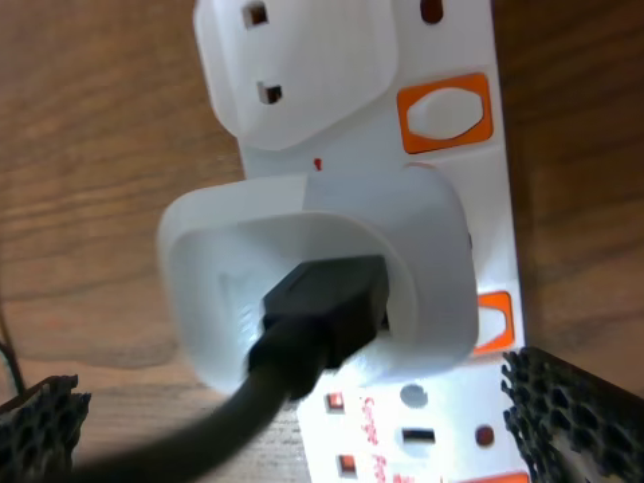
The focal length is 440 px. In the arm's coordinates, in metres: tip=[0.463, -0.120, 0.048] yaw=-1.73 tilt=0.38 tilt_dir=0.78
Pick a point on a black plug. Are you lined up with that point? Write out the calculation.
Black plug: at (329, 302)
Where the gripper would land: (328, 307)
Gap right in the image ≈ 0.016 m
Gap up in the image ≈ 0.034 m
Image right, in the arm's axes = (cos(yaw), sin(yaw)) = (cos(-1.73), sin(-1.73)) = (-0.159, -0.987)
Image up, in the arm's axes = (-sin(yaw), cos(yaw)) = (0.987, -0.159)
Move = gap right × image right + gap up × image up = 0.016 × (-0.159, -0.987) + 0.034 × (0.987, -0.159) = (0.031, -0.021) m
New position = tip + move = (0.463, -0.120) + (0.031, -0.021) = (0.494, -0.141) m
Length of the move = √(0.031² + (-0.021)²) = 0.037 m
Lined up (within 0.02 m)? 0.037 ≥ 0.02, so no
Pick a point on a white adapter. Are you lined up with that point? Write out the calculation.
White adapter: at (227, 295)
Where the gripper would land: (328, 307)
Gap right in the image ≈ -0.011 m
Gap up in the image ≈ 0.023 m
Image right, in the arm's axes = (cos(yaw), sin(yaw)) = (cos(-1.73), sin(-1.73)) = (-0.159, -0.987)
Image up, in the arm's axes = (-sin(yaw), cos(yaw)) = (0.987, -0.159)
Move = gap right × image right + gap up × image up = -0.011 × (-0.159, -0.987) + 0.023 × (0.987, -0.159) = (0.024, 0.007) m
New position = tip + move = (0.463, -0.120) + (0.024, 0.007) = (0.487, -0.113) m
Length of the move = √(0.024² + 0.007²) = 0.025 m
Lined up (within 0.02 m)? 0.025 ≥ 0.02, so no
